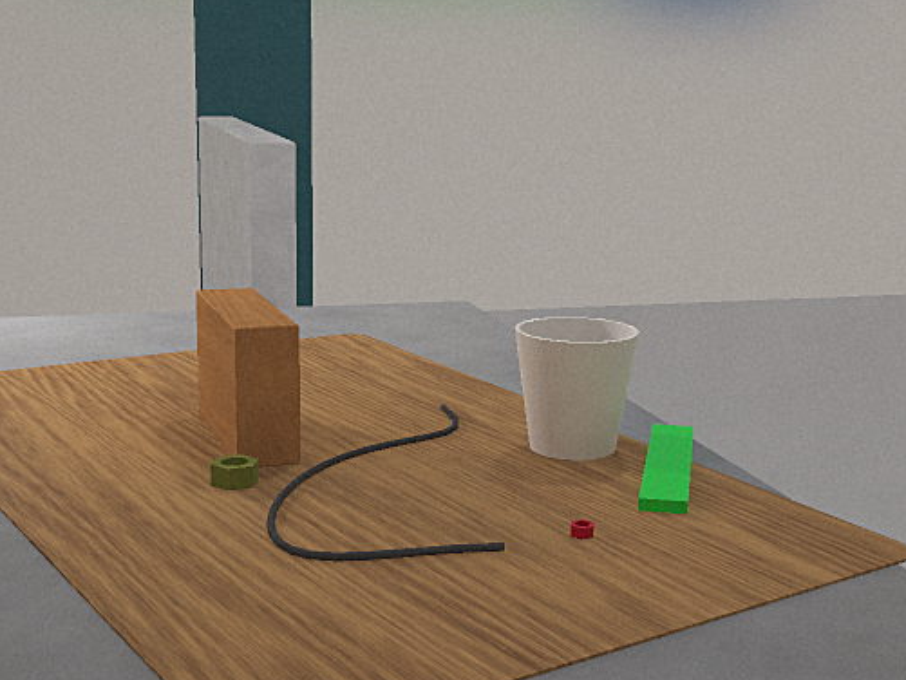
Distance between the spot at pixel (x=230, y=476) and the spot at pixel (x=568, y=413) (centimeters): 21.8
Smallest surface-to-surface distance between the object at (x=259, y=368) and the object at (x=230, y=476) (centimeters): 1.2
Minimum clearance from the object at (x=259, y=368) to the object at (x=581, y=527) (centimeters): 20.4
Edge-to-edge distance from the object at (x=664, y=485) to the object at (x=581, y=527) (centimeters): 4.9
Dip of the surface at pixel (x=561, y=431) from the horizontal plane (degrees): 81
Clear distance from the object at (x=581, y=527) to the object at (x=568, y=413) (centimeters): 13.0
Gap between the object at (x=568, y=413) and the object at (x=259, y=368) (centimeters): 14.2
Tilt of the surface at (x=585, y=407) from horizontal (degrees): 81
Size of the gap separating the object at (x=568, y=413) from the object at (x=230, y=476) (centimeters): 18.1
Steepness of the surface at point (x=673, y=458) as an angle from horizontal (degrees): 0
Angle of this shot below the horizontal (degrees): 12
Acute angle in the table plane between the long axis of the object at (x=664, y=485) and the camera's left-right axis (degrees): 79
